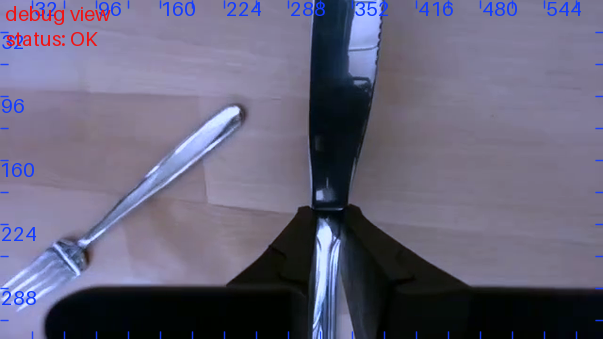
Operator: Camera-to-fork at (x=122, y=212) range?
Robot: 151 mm
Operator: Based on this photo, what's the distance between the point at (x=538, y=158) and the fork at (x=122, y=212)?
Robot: 176 mm
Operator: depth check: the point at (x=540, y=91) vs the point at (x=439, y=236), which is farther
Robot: the point at (x=439, y=236)
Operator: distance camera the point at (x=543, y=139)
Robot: 100 mm
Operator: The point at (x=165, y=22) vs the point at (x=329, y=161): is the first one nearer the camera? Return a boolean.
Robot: false
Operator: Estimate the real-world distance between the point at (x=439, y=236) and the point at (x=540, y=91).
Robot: 59 mm
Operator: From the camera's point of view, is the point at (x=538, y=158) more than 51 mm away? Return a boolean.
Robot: true
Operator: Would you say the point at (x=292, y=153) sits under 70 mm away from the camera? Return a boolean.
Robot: false
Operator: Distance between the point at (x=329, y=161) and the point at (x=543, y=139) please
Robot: 72 mm
